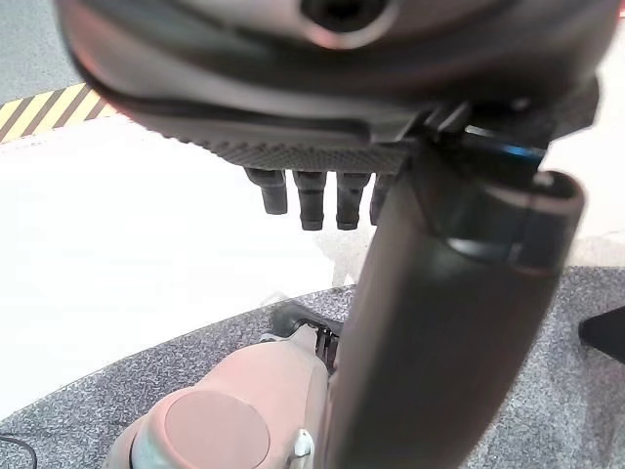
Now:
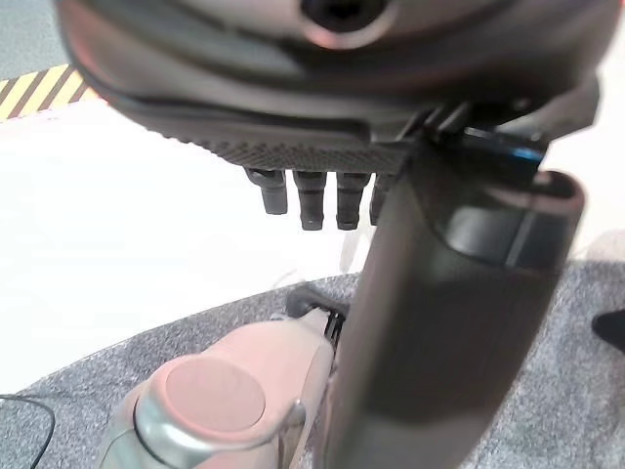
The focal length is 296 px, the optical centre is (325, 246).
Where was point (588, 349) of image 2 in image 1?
[577, 355]
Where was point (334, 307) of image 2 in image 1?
[322, 322]
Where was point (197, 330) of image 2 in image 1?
[181, 354]
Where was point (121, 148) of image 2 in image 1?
[105, 170]
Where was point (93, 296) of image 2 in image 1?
[71, 322]
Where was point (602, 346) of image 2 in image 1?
[590, 352]
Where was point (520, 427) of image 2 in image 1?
[518, 441]
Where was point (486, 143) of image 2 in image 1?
on the gripper
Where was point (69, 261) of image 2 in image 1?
[47, 286]
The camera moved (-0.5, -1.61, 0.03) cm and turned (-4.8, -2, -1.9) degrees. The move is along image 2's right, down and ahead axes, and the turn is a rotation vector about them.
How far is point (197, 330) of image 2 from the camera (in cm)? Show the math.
Match in image 1: (181, 354)
Lens distortion: small
With the camera's turn undone = (181, 354) rotated by (4.8, 2, 1.9) degrees = (194, 321)
Shift in y = 321 − 330 = -9 px, too small to triangulate
Estimated depth ≈ 50.0 cm
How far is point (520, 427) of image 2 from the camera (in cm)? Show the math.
Match in image 1: (518, 441)
Lens distortion: small
With the camera's turn undone = (518, 441) rotated by (4.8, 2, 1.9) degrees = (517, 417)
Shift in y = 417 − 427 = -10 px
Pixels from centre = 417 − 246 = 171 px
Depth = (focal length × move down − pixels from centre × move ahead) ÷ shift = (296 × (-1.61) − 171 × 0.03) ÷ (-10) = (-476.56 − 5.13) ÷ (-10) = -481.69 ÷ (-10) = 48.2 cm
